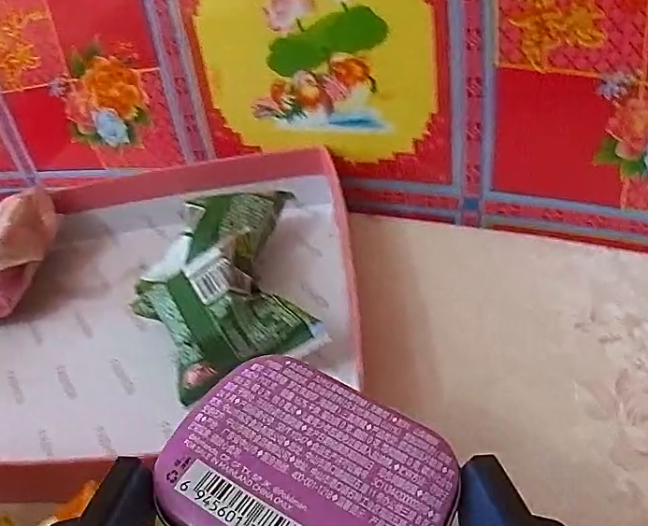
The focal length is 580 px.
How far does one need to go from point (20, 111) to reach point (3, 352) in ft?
0.566

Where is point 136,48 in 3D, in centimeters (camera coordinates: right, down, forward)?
(-9.7, -11.4, 27.6)

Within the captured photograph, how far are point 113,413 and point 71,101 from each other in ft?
0.654

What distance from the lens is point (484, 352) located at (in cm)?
21.1

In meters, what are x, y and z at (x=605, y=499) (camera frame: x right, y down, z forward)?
(0.090, 0.073, 0.155)

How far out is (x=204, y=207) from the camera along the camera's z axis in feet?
0.818

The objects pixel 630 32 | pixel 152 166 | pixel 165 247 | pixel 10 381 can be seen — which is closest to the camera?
pixel 630 32

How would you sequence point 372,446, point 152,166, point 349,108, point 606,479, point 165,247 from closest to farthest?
point 372,446, point 606,479, point 349,108, point 165,247, point 152,166

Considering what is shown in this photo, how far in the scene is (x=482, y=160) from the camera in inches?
10.16

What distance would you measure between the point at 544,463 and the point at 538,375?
38 millimetres

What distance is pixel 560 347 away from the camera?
208 millimetres

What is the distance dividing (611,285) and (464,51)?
11.8 centimetres

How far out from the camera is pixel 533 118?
236 mm

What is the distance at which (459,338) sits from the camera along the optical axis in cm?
21.8

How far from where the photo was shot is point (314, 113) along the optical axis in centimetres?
27.2

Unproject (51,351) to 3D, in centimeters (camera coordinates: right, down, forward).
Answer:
(-12.2, 3.8, 23.5)

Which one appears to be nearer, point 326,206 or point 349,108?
point 349,108

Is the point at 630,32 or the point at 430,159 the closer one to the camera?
the point at 630,32

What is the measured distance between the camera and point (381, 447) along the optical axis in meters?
0.111

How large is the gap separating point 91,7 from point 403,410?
0.822 ft

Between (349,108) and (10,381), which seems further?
(349,108)

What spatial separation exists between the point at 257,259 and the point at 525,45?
0.506 feet

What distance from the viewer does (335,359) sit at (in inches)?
8.45
